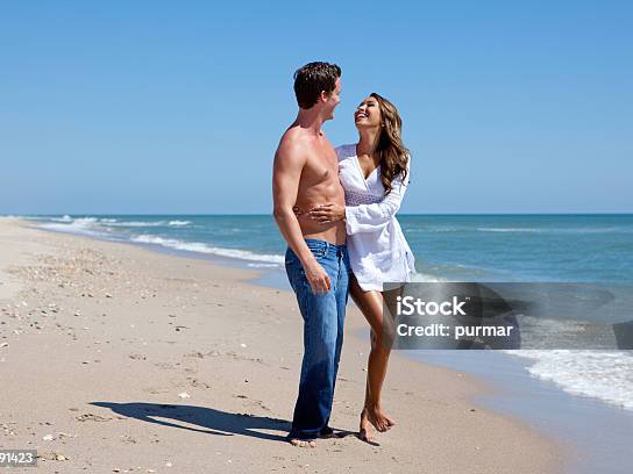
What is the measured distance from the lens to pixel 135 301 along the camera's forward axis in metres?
9.50

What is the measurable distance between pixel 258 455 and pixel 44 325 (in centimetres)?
372

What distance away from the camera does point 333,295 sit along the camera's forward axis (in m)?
4.16

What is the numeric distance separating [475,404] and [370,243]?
2.29 metres

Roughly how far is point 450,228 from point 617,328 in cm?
5745

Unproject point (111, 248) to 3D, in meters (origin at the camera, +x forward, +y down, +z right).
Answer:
(25.93, 0.37, -6.82)

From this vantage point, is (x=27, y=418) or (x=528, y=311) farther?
(x=528, y=311)

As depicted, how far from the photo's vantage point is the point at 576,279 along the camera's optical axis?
2007cm

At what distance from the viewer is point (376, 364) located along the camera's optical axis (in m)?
4.43

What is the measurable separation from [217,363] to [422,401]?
1701 mm

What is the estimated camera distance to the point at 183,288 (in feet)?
40.9

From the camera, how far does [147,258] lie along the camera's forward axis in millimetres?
20826

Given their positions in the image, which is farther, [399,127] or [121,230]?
[121,230]

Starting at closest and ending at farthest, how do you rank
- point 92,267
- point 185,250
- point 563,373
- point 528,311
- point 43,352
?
1. point 43,352
2. point 563,373
3. point 528,311
4. point 92,267
5. point 185,250

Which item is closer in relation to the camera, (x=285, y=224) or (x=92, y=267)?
(x=285, y=224)

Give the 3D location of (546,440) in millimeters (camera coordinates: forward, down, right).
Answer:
(4960, 1300, 1463)

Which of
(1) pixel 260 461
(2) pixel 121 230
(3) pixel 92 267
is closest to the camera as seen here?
(1) pixel 260 461

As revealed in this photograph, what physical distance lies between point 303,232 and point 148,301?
19.4 ft

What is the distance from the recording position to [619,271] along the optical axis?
22.9 meters

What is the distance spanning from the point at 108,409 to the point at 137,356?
1639mm

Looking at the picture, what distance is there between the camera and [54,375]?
526cm

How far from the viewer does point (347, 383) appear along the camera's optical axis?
6.36 meters

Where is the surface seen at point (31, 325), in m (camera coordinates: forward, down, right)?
(6.97, 0.79, -2.54)
